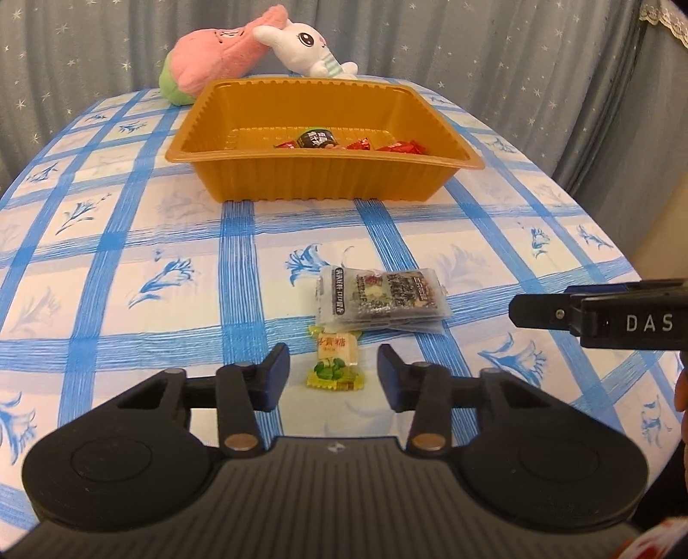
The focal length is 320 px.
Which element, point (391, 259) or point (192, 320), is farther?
point (391, 259)

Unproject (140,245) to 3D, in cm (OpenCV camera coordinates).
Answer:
(-15.9, -2.1, 22.7)

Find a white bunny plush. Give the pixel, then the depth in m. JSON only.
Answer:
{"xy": [305, 47], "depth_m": 0.402}

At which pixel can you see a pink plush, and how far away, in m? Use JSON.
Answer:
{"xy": [211, 69], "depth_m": 0.380}

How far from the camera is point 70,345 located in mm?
158

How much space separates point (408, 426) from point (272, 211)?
0.20m

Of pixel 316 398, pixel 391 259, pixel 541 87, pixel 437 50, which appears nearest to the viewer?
pixel 316 398

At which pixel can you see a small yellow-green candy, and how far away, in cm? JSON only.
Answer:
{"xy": [336, 359], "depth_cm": 17.0}

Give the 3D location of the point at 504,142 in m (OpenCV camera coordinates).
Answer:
(0.290, -0.223, 0.466)

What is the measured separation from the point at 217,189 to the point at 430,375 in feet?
0.77

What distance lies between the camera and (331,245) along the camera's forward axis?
0.821ft

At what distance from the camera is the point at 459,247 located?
0.27 m

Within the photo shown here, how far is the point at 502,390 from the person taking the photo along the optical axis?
80mm

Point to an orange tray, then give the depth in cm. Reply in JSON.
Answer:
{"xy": [310, 184], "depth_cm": 26.7}

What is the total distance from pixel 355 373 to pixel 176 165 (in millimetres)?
290

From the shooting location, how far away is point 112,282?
199 mm

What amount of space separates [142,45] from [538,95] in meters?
1.20

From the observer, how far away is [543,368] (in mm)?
188

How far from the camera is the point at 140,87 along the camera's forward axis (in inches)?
22.04

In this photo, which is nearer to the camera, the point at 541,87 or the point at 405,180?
the point at 405,180

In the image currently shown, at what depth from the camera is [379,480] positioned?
0.161ft
